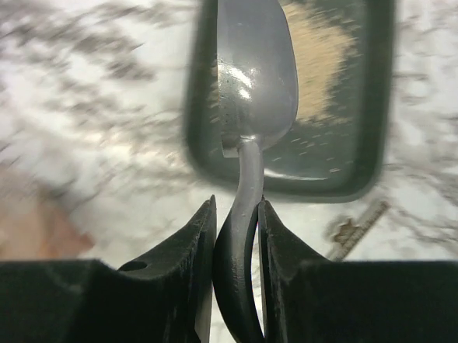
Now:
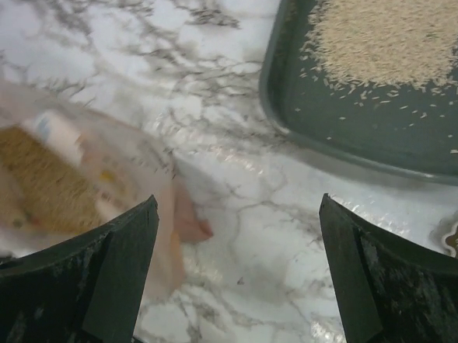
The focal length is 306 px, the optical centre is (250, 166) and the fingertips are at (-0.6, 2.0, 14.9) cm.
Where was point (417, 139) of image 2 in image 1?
[306, 164]
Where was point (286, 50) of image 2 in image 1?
[200, 101]
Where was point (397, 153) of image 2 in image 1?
[293, 177]
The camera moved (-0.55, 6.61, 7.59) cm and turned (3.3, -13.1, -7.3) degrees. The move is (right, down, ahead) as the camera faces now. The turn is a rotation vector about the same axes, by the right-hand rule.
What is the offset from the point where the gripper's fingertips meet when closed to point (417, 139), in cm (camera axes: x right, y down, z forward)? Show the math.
Same point in image 1: (306, 164)
Lens distortion: small
With the camera's turn undone = (306, 164) rotated by (-3.3, 13.1, 7.3) degrees = (381, 195)
Shift in y = 195 − 139 = 56 px
Pixels from centre = 195 − 166 = 29 px
Depth = (focal length × move down − pixels from centre × move ahead) / shift = (306 × 6.61 − 29 × 7.59) / 56 = (2022.66 − 220.11) / 56 = 1802.55 / 56 = 32.2 cm
Right of the camera ≈ 17.8 cm
Down from the camera ≈ -2.8 cm
From the fingertips = (right, down, depth) − fingertips = (17.8, -2.8, 32.2) − (-0.6, 2.0, 14.9) = (18.4, -4.8, 17.3) cm
Between the fingers? no
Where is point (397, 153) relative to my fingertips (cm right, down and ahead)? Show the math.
Same point in image 1: (293, 177)
Lens distortion: small
With the camera's turn undone = (293, 177) rotated by (-3.3, 13.1, 7.3) degrees = (365, 206)
Shift in y = 206 − 153 = 53 px
Pixels from centre = 206 − 166 = 40 px
Depth = (focal length × move down − pixels from centre × move ahead) / shift = (306 × 6.61 − 40 × 7.59) / 53 = (2022.66 − 303.6) / 53 = 1719.06 / 53 = 32.4 cm
Right of the camera = (x − centre x) × depth / focal length = (397 − 250) × 32.4 / 306 = 15.6 cm
Down from the camera = (y − centre y) × depth / focal length = (153 − 166) × 32.4 / 306 = -1.4 cm
From the fingertips = (right, down, depth) − fingertips = (15.6, -1.4, 32.4) − (-0.6, 2.0, 14.9) = (16.2, -3.4, 17.5) cm
Between the fingers? no
